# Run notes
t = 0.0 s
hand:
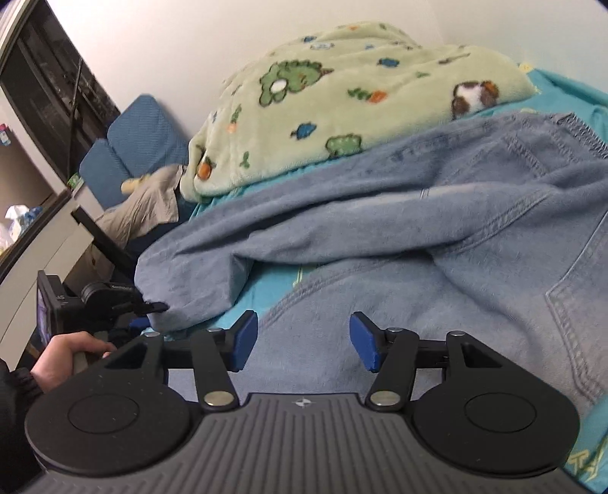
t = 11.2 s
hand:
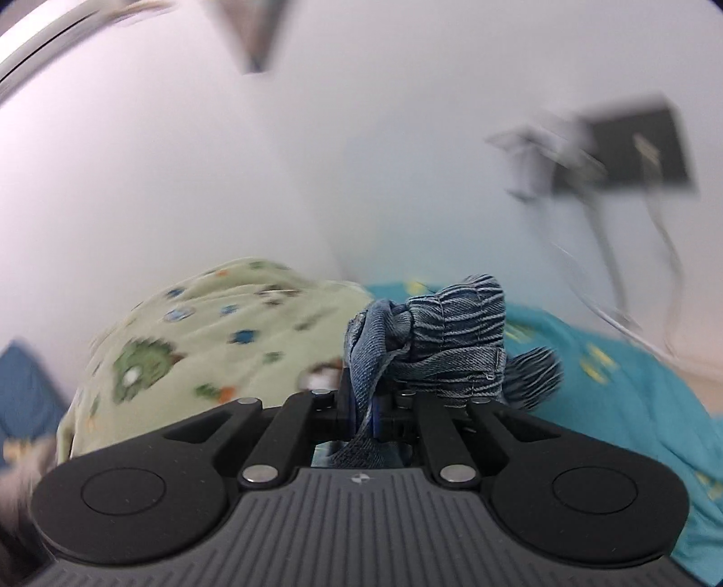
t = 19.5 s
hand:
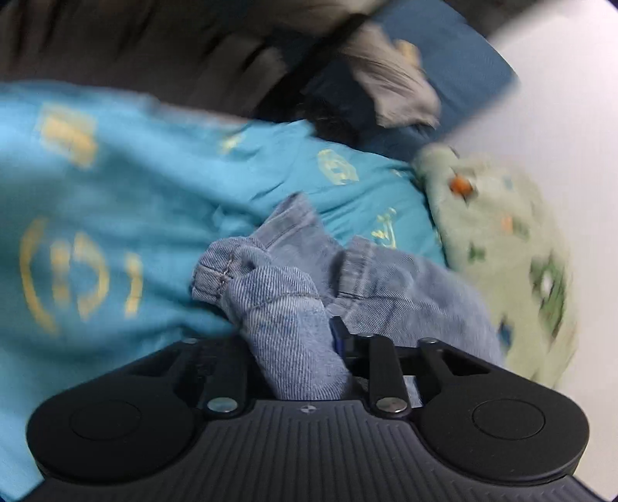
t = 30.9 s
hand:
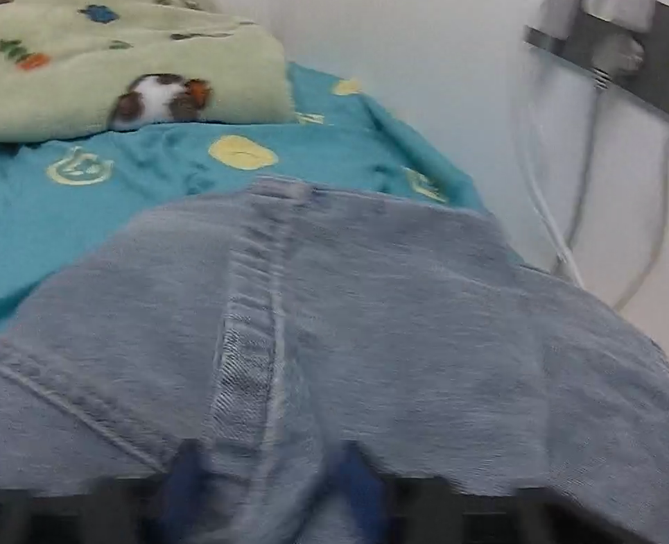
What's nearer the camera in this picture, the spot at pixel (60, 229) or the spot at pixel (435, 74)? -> The spot at pixel (60, 229).
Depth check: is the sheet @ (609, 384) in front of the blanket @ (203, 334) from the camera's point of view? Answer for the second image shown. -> Yes.
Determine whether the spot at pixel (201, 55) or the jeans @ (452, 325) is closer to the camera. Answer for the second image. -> The jeans @ (452, 325).
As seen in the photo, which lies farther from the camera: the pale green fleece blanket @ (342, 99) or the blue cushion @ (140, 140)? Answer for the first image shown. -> The blue cushion.
